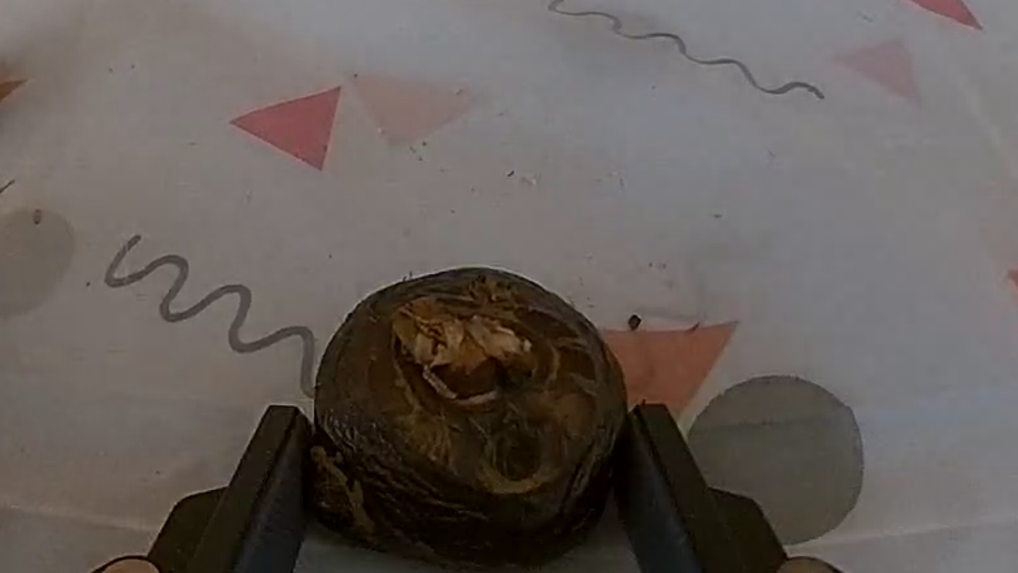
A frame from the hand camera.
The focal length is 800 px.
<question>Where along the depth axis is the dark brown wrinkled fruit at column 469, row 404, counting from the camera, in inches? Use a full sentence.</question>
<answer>The z-distance from the camera to the dark brown wrinkled fruit at column 469, row 404 is 4 inches.</answer>
